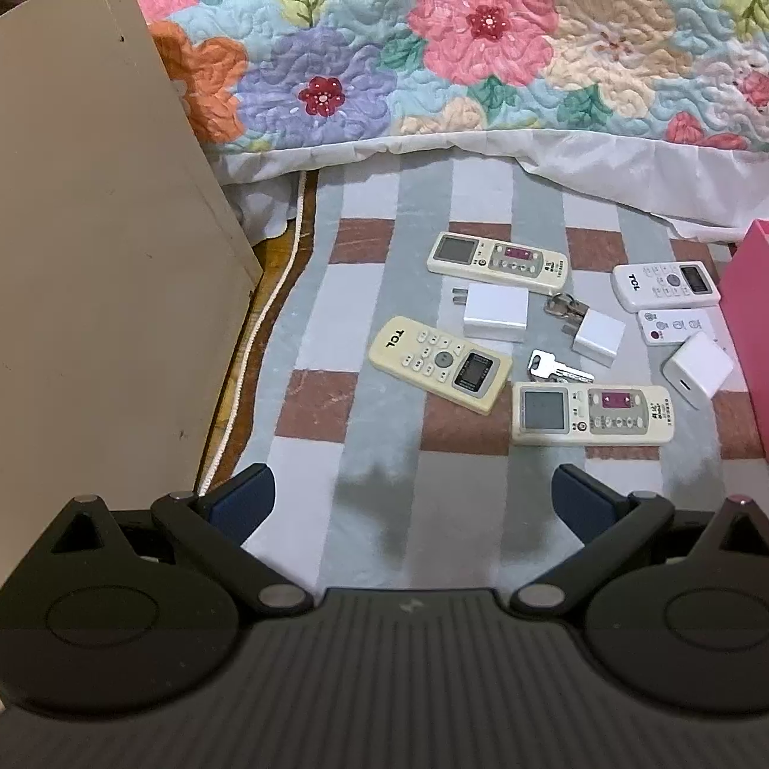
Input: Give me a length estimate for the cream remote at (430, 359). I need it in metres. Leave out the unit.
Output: 0.124
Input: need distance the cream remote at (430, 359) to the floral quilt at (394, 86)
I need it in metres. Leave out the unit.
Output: 0.298
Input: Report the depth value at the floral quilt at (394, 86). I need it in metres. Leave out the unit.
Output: 0.413
